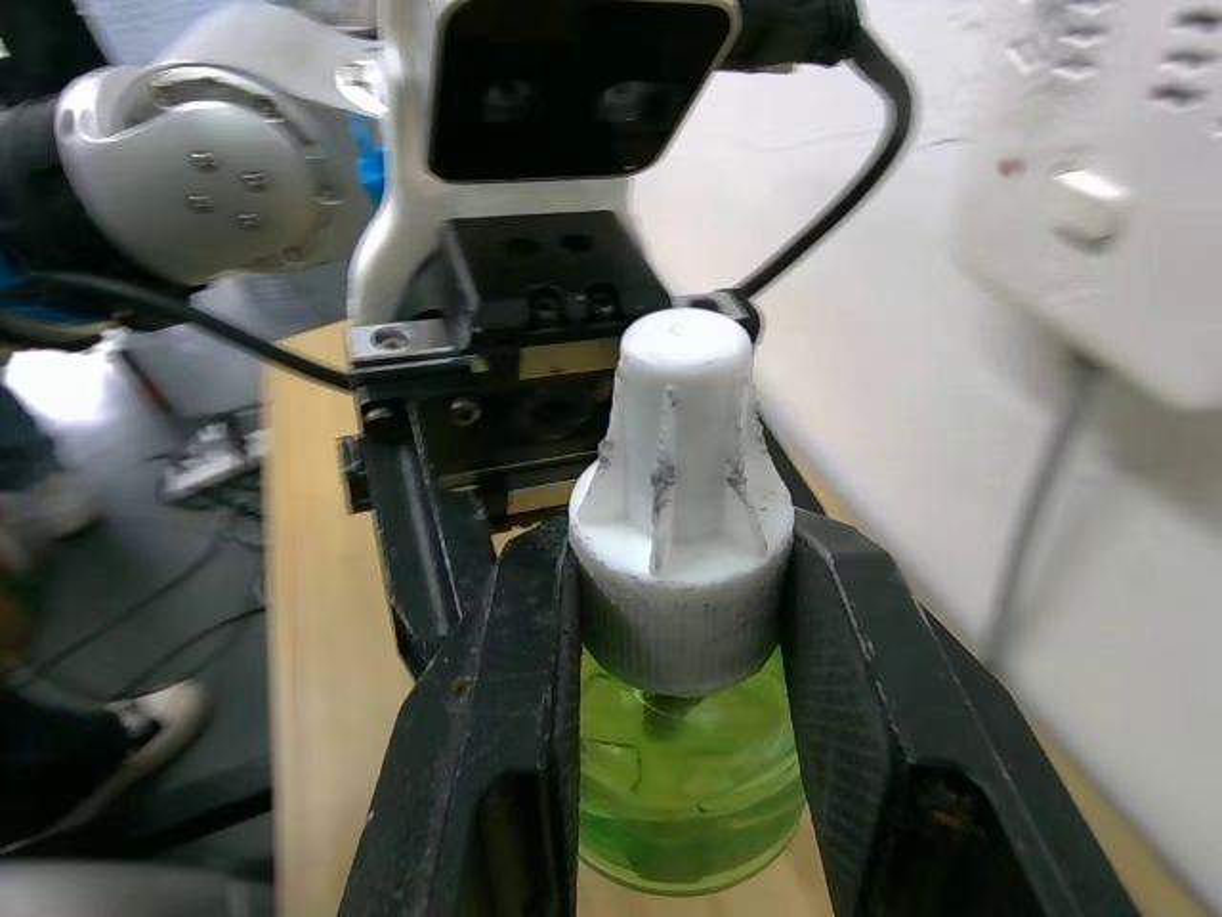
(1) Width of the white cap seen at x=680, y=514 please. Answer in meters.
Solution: To grasp the white cap seen at x=680, y=514, the gripper must open about 0.025 m.
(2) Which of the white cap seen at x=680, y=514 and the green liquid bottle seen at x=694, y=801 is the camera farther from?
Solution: Comparing how far the white cap seen at x=680, y=514 and the green liquid bottle seen at x=694, y=801 are from the camera, the farther is the green liquid bottle.
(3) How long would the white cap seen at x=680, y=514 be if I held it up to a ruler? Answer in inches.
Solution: Along its longest axis, the white cap seen at x=680, y=514 measures 1.7 in.
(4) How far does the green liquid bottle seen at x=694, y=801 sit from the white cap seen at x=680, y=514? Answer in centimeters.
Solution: The estimated distance from the green liquid bottle seen at x=694, y=801 to the white cap seen at x=680, y=514 is 4.6 cm.
